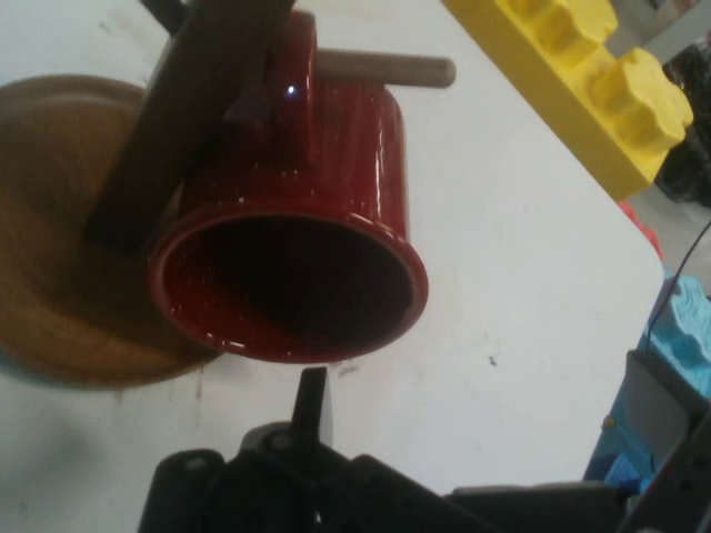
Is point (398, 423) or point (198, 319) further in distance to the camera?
point (398, 423)

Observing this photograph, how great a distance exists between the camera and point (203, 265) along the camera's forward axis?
277mm

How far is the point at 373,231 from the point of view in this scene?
0.21 m

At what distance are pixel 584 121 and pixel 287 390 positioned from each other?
64.3 centimetres

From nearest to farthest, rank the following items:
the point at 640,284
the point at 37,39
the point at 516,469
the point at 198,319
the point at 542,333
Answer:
the point at 198,319 < the point at 37,39 < the point at 516,469 < the point at 542,333 < the point at 640,284

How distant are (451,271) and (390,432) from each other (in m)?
0.12

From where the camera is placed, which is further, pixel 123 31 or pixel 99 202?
pixel 123 31

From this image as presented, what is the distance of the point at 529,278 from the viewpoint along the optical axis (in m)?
0.46

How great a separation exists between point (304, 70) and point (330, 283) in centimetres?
11.8

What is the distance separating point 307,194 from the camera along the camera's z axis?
0.21 m

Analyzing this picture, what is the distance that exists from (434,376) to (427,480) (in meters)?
0.06

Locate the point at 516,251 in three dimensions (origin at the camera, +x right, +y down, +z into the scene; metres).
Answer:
(0.111, -0.010, 0.467)

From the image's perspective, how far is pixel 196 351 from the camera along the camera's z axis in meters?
0.29

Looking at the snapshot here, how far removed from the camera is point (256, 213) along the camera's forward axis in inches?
8.18

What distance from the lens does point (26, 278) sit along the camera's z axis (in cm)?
26.8

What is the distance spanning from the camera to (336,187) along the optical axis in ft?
0.70

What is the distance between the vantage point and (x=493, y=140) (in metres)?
0.51

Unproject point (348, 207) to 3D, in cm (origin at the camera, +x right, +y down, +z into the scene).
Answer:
(-0.3, -1.8, 21.1)

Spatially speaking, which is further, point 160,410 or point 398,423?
point 398,423

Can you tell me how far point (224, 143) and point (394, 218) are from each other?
0.213ft

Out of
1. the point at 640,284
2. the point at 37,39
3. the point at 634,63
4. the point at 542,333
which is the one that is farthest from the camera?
the point at 634,63

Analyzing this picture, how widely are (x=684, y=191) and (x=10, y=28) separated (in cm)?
187.9

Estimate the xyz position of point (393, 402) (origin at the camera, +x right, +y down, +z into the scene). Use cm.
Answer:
(2.0, 7.3, 35.5)
